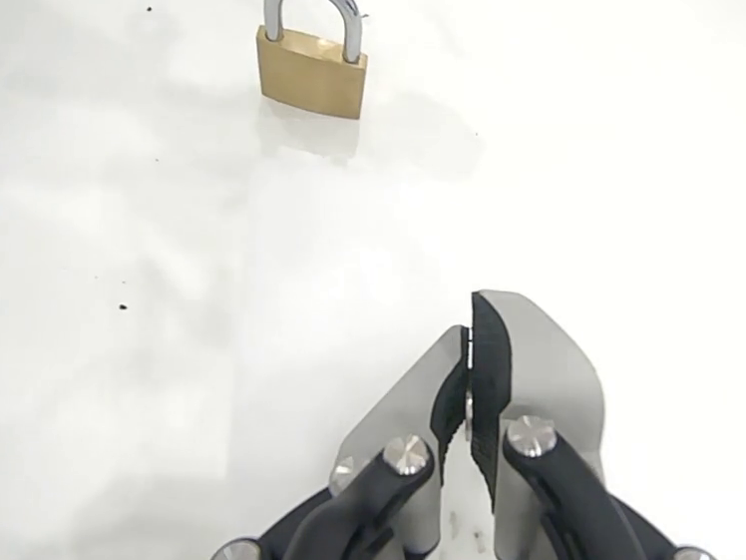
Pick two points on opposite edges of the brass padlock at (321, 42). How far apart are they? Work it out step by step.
Real span ≈ 4.2 cm
Edge pixels: (257, 33), (360, 48)
Span in pixels = √((360 − 257)² + (48 − 33)²) = 104 px
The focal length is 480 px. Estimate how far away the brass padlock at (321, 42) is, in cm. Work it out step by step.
Depth = focal length × real span / span in pixels = 480 × 4.2 / 104 = 19.4 cm
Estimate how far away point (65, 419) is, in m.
0.153
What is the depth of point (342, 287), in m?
0.195
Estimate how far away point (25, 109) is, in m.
0.182
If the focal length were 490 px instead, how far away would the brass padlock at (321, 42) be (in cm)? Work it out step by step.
Depth = focal length × real span / span in pixels = 490 × 4.2 / 104 = 19.8 cm
